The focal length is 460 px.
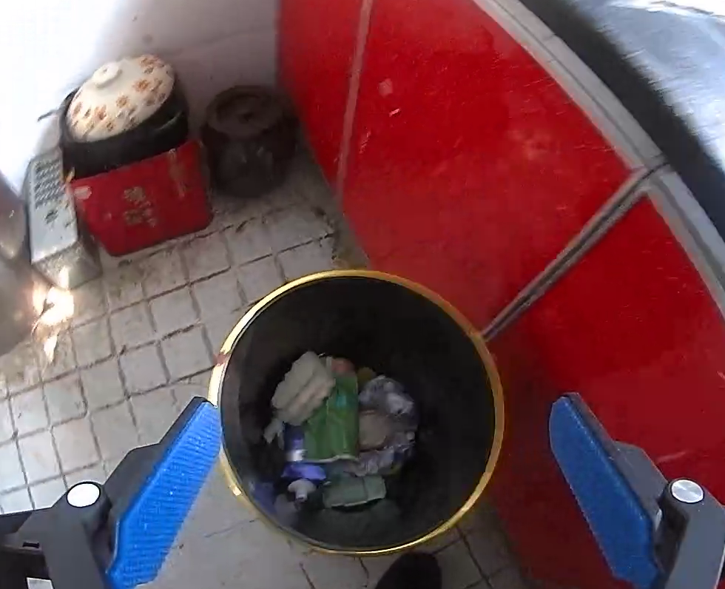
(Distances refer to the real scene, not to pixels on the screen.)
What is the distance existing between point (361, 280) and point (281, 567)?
2.009 feet

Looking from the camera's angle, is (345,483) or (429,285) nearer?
(345,483)

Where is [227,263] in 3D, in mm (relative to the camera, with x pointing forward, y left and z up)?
(959, 294, 65)

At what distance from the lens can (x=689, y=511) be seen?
56mm

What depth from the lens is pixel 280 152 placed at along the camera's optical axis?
928mm

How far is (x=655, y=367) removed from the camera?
28.6 centimetres

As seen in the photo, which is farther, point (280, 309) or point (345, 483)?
point (345, 483)

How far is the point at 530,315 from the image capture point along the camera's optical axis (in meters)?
0.427

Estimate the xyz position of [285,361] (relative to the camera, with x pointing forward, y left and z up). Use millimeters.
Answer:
(517, 88, -77)

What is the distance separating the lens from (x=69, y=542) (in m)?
0.057

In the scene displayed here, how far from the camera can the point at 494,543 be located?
76.1cm

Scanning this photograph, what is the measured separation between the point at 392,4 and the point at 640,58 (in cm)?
34.2

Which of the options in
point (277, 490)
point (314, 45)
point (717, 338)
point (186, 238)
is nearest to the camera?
point (717, 338)

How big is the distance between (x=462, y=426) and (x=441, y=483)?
0.221ft

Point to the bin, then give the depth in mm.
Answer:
(456, 508), 345 mm

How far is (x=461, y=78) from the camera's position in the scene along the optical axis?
1.267 ft

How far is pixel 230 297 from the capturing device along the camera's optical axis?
0.926 m

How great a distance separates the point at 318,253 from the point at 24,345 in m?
0.721
